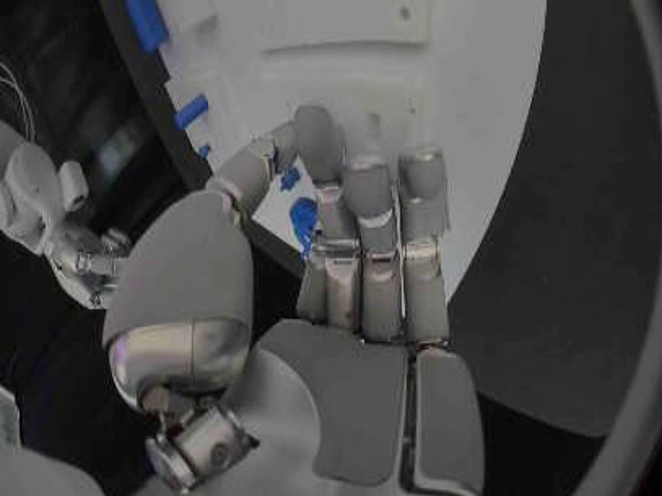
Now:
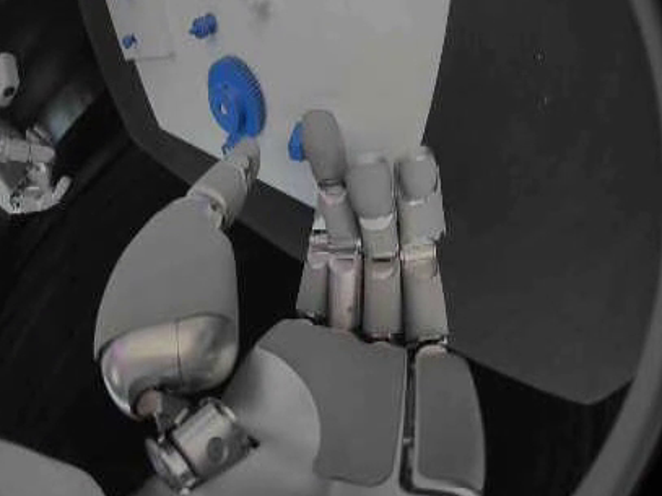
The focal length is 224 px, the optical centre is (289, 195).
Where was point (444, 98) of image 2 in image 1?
[478, 266]
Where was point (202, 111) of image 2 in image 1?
[278, 215]
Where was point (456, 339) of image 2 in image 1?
[484, 388]
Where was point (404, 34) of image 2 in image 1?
[454, 237]
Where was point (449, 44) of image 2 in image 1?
[485, 241]
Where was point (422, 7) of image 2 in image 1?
[469, 227]
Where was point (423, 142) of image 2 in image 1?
[461, 283]
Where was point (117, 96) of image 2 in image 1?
[177, 158]
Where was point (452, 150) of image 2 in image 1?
[481, 291]
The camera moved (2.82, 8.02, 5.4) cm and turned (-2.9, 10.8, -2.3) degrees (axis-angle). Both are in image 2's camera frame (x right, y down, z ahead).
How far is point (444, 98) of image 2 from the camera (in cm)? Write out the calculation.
In image 1: (478, 266)
Lens distortion: too large to triangulate
Estimated depth ≈ 9.6 cm
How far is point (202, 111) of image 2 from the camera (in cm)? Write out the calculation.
In image 1: (278, 215)
Lens distortion: too large to triangulate
Estimated depth ≈ 23.5 cm
